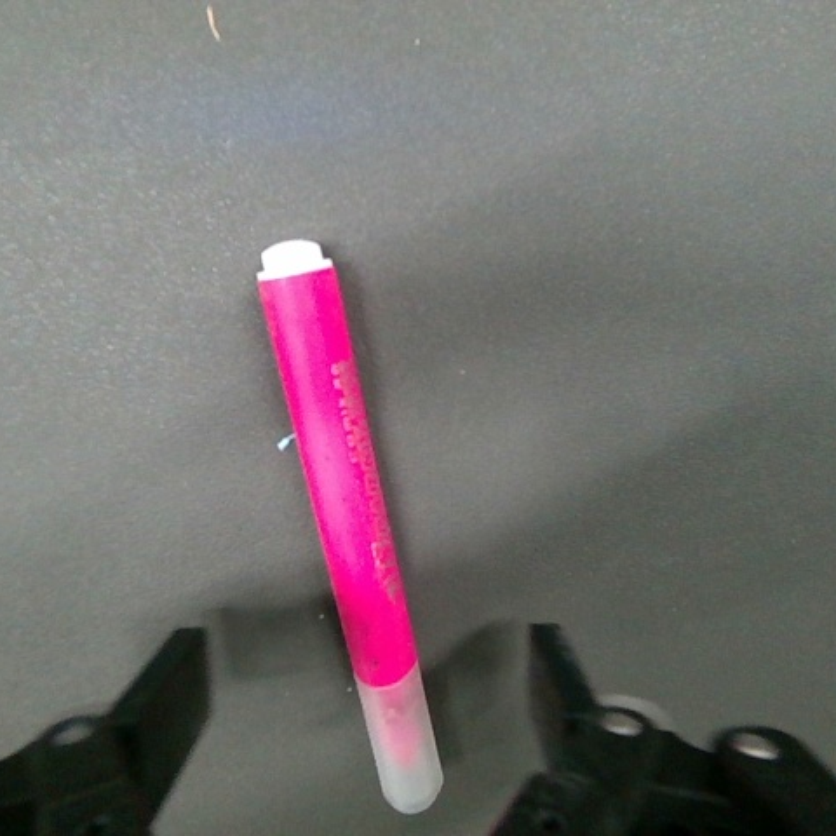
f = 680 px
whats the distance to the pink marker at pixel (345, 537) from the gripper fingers 4.2cm
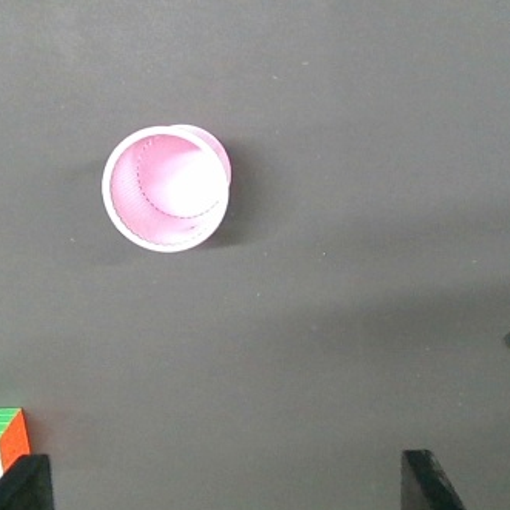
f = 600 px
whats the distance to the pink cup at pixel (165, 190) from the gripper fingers 38.8cm
